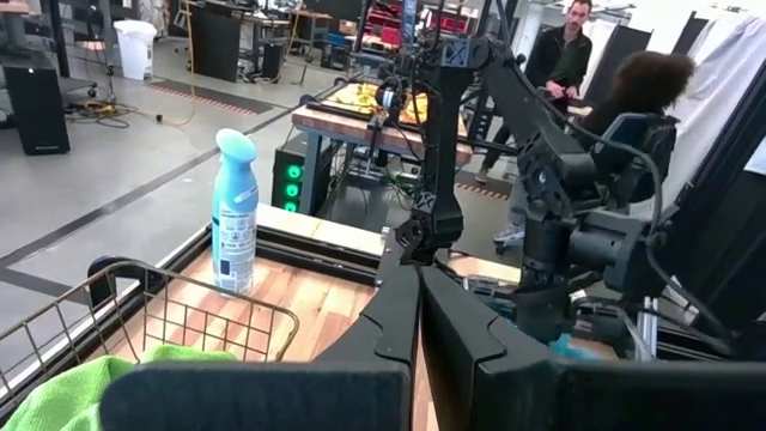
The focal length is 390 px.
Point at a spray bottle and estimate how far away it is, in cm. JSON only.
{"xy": [235, 189], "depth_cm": 50.8}
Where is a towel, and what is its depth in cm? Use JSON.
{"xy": [60, 407], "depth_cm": 29.4}
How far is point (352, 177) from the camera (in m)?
2.736
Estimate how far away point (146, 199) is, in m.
2.452
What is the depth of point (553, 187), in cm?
43.6
